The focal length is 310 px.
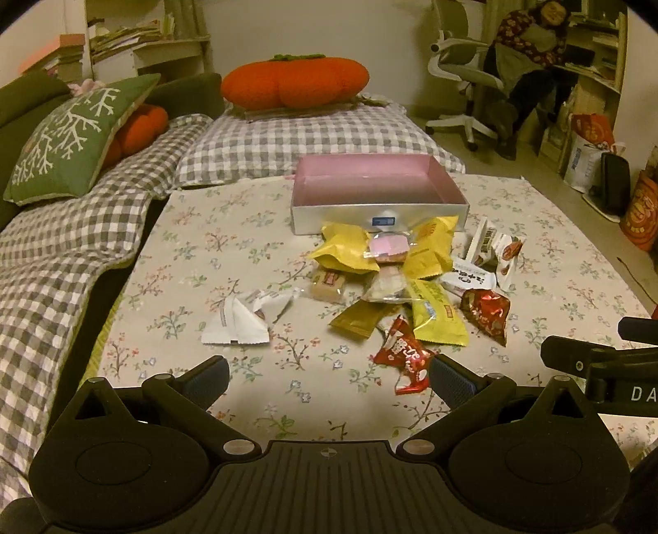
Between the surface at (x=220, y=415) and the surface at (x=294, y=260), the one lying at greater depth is the surface at (x=294, y=260).
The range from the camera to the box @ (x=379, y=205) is 0.392 metres.
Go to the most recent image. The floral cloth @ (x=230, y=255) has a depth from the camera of 0.396 metres.
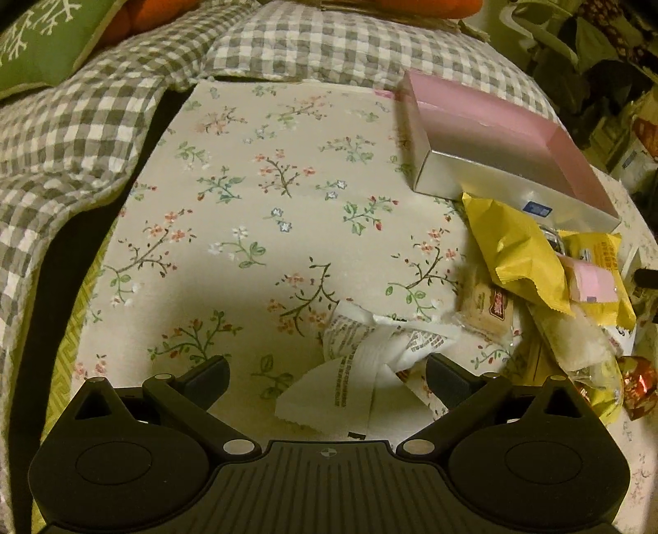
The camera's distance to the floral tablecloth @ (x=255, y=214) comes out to 0.214 metres.
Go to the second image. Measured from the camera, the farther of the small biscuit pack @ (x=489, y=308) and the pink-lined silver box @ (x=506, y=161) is the pink-lined silver box.
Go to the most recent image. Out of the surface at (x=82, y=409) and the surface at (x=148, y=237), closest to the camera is the surface at (x=82, y=409).
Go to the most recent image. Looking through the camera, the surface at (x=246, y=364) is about 0.162 metres away.
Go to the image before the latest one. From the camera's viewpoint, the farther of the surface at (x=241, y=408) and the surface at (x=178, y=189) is the surface at (x=178, y=189).
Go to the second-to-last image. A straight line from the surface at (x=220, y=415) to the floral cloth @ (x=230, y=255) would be 0.222 metres long.
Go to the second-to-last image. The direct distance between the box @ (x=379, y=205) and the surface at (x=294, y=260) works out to 0.131 metres.
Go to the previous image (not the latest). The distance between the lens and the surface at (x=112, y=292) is 0.343 metres.
